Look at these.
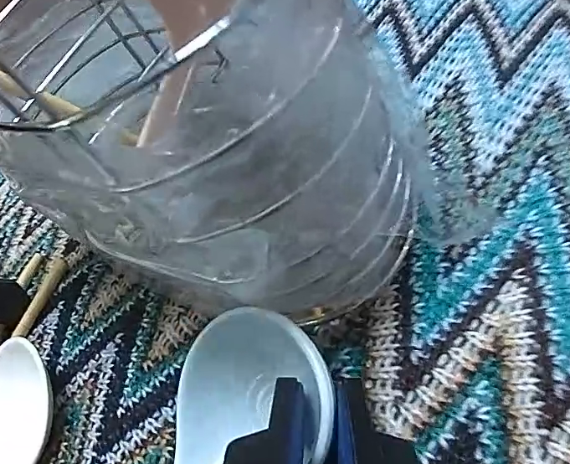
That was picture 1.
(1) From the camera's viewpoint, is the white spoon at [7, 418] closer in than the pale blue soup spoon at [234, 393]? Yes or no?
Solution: No.
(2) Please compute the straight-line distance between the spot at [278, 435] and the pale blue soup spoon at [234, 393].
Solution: About 3.1 centimetres.
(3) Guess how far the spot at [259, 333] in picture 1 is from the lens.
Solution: About 11.8 centimetres.
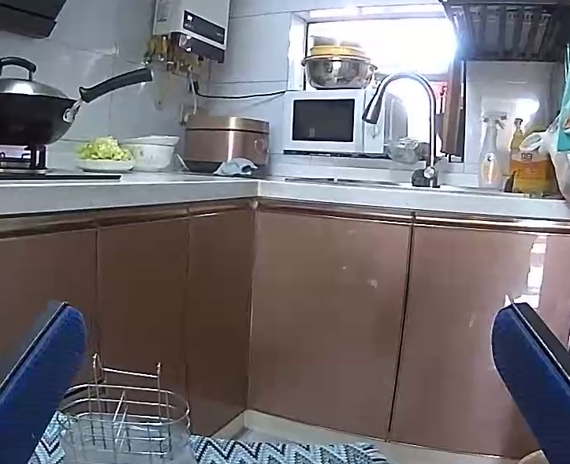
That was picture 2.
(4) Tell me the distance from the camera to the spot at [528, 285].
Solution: About 109.7 centimetres.
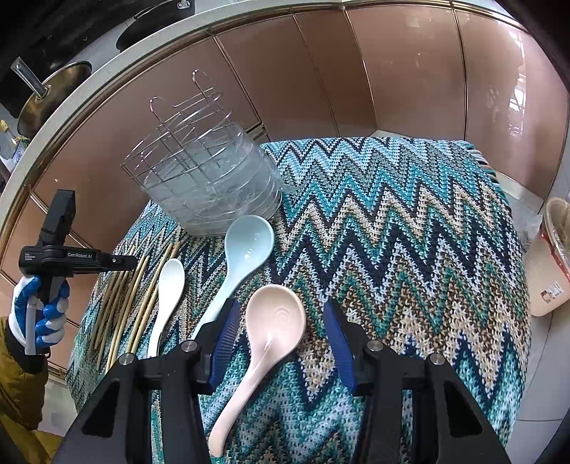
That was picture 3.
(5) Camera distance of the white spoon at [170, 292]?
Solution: About 22.0 centimetres.
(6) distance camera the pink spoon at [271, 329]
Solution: About 15.5 centimetres.
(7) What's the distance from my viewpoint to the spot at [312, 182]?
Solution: About 24.5 centimetres.
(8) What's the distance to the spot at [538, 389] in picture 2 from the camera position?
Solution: About 9.3 centimetres.
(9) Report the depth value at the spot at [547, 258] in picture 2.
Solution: About 106.8 centimetres.
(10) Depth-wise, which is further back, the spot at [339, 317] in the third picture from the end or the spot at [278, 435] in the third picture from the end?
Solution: The spot at [339, 317] in the third picture from the end.
